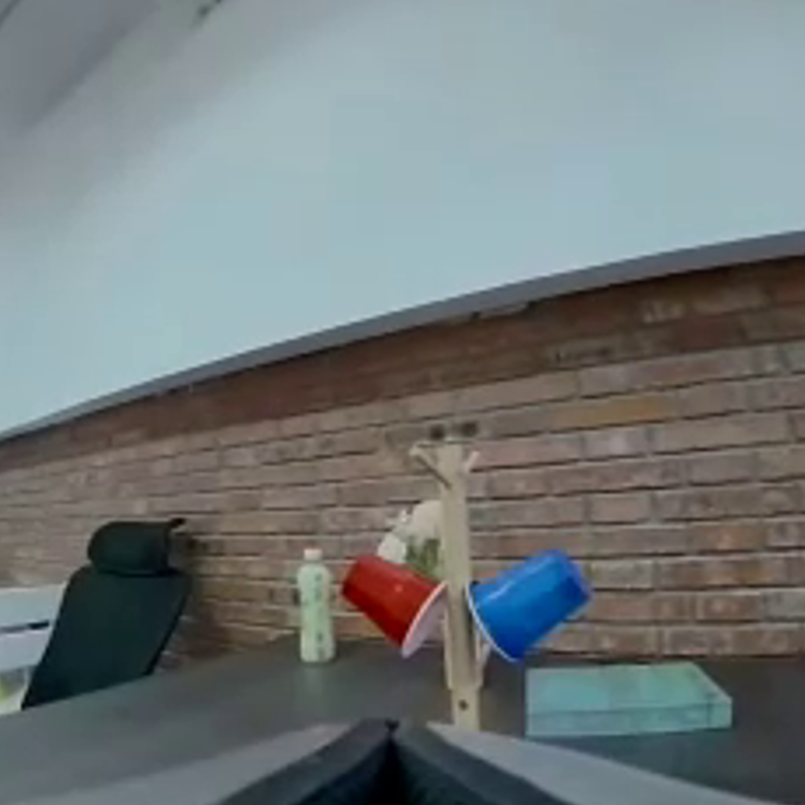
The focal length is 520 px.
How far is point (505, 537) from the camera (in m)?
0.997
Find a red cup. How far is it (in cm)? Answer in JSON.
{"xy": [390, 593], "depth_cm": 42.8}
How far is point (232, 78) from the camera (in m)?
1.332
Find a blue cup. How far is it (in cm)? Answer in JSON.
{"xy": [519, 607], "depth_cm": 38.0}
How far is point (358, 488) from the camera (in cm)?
117.5
